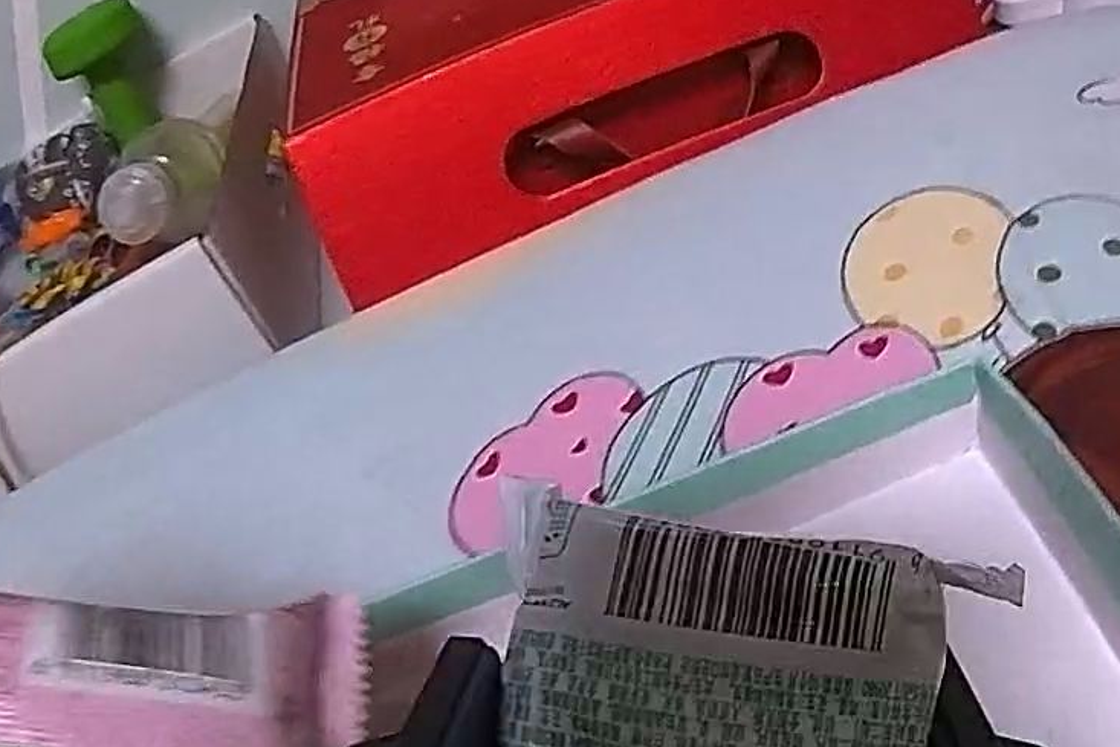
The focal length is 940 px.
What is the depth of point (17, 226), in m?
0.53
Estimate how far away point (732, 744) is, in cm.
9.8
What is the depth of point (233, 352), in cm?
38.0
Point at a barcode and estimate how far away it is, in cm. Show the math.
Position in the image: (799, 591)
Opposite edges: (613, 568), (889, 604)
Span in pixels = √((889 − 613)² + (604 − 568)²) = 278 px
Physical span ≈ 3.2 cm
Depth = focal length × physical span / span in pixels = 940 × 3.2 / 278 = 10.8 cm
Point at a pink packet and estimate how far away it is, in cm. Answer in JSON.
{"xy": [129, 737], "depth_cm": 12.2}
